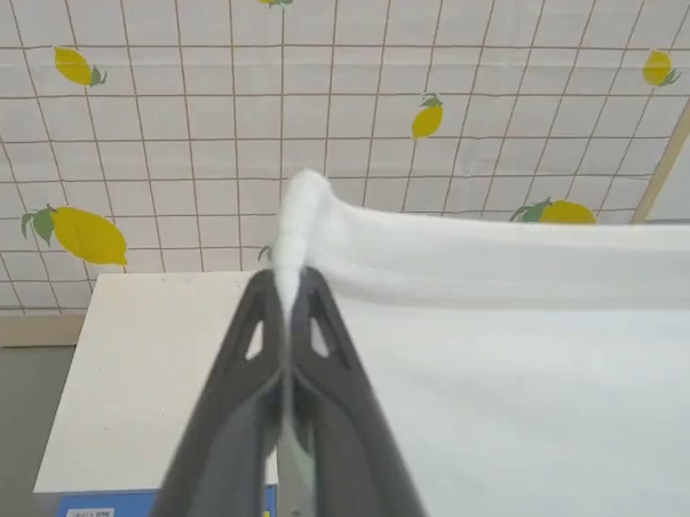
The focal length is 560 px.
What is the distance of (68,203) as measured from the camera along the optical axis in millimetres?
620

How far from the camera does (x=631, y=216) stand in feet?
2.490

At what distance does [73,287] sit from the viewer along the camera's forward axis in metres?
0.704

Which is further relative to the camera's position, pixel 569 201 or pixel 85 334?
pixel 569 201

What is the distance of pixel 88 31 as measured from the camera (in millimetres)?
503

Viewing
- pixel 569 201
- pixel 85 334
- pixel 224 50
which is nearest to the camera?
pixel 224 50

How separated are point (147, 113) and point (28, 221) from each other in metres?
0.209

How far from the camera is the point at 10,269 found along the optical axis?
67.0 cm

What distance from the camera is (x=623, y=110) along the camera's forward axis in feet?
2.148

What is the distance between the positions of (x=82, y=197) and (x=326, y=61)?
0.315 m

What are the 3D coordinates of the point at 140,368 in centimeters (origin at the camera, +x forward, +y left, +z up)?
(60.1, 22.6, -12.2)

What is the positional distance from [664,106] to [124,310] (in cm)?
65.8

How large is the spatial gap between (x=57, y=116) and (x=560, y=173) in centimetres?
57.0

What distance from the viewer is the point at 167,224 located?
662mm

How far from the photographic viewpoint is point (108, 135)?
57.5cm

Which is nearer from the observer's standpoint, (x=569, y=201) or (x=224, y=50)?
(x=224, y=50)

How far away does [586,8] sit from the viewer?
57.4 cm

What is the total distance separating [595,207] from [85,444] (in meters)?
0.651

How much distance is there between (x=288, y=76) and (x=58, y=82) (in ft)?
0.762

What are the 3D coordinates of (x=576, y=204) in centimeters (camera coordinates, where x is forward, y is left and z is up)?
(73.2, -27.9, 6.8)

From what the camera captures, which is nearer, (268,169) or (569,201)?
(268,169)

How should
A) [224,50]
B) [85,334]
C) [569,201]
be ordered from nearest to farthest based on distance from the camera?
[224,50] → [85,334] → [569,201]

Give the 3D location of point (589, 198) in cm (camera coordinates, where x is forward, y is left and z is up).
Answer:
(73.0, -29.5, 7.4)
